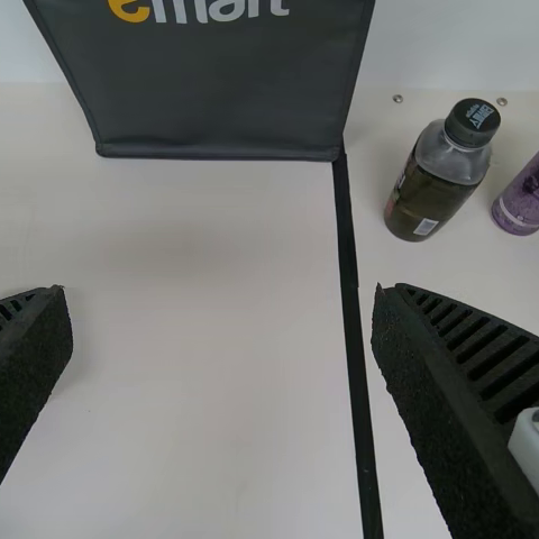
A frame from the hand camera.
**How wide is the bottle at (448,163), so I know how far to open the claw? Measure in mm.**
64 mm

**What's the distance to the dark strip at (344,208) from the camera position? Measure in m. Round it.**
0.52 m

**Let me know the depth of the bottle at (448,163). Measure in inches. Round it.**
15 in

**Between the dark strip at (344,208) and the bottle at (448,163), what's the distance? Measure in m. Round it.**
0.15 m

